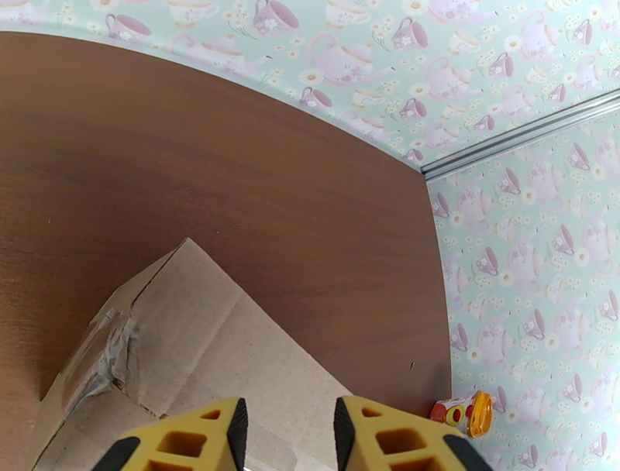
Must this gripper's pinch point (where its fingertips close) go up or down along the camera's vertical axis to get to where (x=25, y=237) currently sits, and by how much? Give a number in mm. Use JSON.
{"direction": "up", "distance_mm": 54}

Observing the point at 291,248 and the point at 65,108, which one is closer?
the point at 65,108

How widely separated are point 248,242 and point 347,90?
31.1cm

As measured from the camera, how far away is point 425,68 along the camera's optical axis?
426 mm

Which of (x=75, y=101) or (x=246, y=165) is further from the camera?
(x=246, y=165)

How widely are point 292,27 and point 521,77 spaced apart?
415mm

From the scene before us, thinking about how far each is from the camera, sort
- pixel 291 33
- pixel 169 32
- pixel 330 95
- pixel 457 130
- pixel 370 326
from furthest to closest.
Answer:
pixel 457 130, pixel 330 95, pixel 370 326, pixel 291 33, pixel 169 32

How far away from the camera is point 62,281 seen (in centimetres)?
21.5

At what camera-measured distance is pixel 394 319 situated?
1.623 ft

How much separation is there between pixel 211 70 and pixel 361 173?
0.290 metres

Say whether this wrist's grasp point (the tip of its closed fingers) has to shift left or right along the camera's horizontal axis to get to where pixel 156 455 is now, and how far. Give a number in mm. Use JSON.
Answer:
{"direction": "left", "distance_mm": 32}

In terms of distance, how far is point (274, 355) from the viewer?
14.1 centimetres

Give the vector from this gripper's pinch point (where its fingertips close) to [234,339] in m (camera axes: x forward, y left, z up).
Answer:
(0.041, 0.027, 0.009)

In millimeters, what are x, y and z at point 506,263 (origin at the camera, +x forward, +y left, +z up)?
(610, -475, -42)

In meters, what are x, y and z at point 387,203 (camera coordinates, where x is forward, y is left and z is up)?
(0.563, -0.166, 0.072)

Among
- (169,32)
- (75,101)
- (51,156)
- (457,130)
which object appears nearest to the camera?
(51,156)

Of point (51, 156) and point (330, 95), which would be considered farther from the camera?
point (330, 95)

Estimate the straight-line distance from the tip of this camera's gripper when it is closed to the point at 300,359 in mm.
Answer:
60

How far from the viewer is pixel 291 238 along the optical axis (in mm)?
391

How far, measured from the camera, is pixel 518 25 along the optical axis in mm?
298

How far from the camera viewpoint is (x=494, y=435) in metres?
0.541

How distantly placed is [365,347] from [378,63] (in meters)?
0.416

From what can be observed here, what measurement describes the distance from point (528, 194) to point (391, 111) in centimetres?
37.1

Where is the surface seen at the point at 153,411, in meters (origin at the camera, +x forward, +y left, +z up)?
(0.101, 0.052, -0.062)

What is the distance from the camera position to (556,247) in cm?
51.9

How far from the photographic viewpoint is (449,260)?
0.721 meters

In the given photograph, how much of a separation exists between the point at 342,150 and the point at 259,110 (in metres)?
0.164
